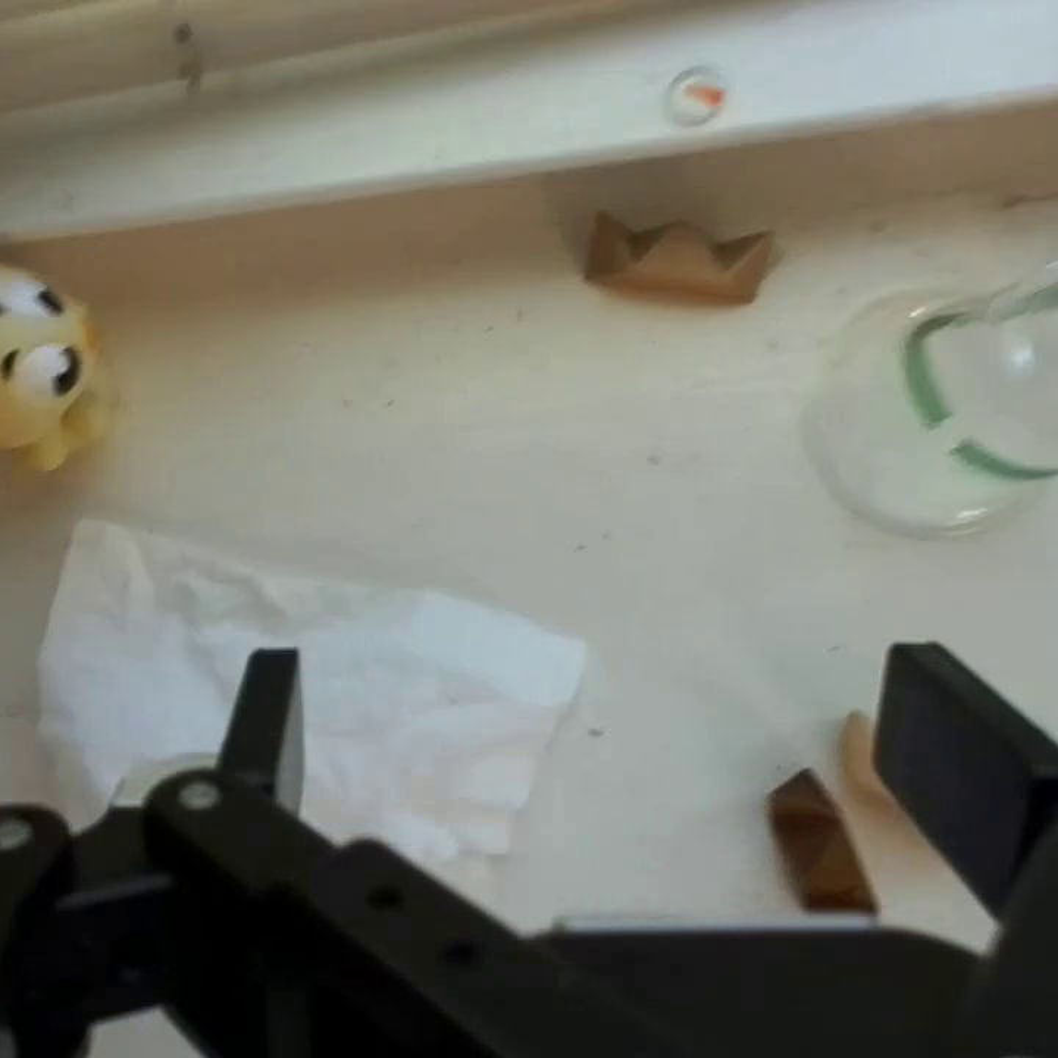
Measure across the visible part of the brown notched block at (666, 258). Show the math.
Actual size ≈ 6.8 cm
Edges: (588, 249), (767, 270)
Size in the image = √((767 - 588)² + (270 - 249)²) = 180 px
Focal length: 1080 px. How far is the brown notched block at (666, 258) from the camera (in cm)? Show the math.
Distance = focal length · actual size / size in the image = 1080 · 6.8 / 180 = 40.8 cm
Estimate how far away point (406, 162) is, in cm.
34.9
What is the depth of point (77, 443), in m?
0.40
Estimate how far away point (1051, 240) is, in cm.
40.5
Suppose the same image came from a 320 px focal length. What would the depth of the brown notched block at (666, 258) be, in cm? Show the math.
Distance = focal length · actual size / size in the image = 320 · 6.8 / 180 = 12.1 cm
